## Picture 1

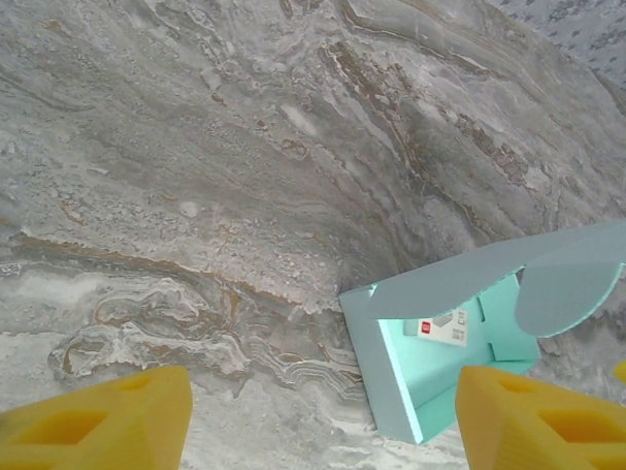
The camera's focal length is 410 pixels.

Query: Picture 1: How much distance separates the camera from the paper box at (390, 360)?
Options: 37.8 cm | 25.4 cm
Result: 25.4 cm
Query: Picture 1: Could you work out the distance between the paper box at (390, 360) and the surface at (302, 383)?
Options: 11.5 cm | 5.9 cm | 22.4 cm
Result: 5.9 cm
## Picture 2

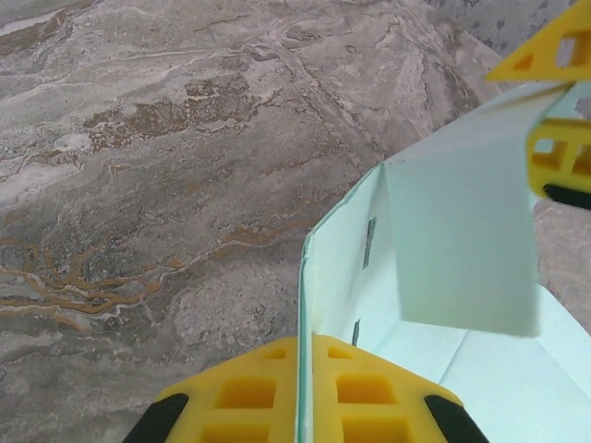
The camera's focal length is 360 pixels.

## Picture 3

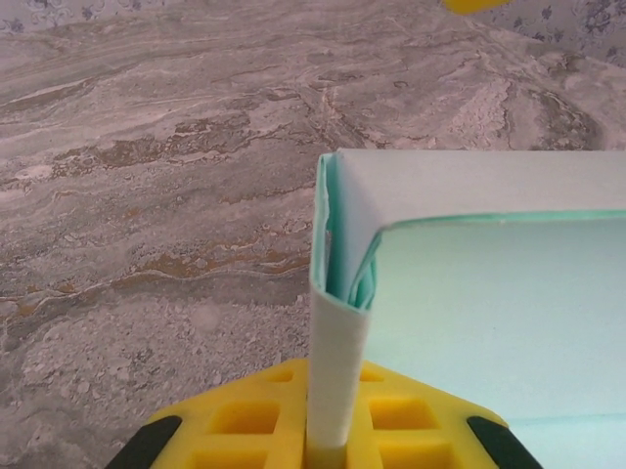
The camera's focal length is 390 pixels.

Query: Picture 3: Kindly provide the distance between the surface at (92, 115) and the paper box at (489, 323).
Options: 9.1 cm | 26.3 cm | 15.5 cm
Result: 26.3 cm
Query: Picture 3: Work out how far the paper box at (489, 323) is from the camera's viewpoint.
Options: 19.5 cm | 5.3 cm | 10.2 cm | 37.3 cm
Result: 10.2 cm
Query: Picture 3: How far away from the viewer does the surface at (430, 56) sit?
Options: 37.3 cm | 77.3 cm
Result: 37.3 cm
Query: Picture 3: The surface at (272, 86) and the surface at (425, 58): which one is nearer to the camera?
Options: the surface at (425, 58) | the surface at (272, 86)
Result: the surface at (272, 86)
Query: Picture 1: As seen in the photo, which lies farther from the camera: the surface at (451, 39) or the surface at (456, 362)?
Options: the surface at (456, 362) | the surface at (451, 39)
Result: the surface at (451, 39)
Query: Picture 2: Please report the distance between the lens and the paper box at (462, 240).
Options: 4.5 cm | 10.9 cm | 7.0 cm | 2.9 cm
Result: 10.9 cm
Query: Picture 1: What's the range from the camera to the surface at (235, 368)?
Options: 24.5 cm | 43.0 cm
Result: 24.5 cm
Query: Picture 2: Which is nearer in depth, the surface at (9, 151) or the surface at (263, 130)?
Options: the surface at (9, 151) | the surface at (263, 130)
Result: the surface at (9, 151)
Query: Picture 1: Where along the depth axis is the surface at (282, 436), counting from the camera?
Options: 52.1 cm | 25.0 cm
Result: 25.0 cm
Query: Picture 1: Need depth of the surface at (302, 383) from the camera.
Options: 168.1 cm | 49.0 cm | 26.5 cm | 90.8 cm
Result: 26.5 cm
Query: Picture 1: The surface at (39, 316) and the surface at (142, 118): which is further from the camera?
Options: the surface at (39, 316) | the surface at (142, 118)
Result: the surface at (142, 118)
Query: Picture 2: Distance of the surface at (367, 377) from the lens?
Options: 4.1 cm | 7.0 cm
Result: 7.0 cm
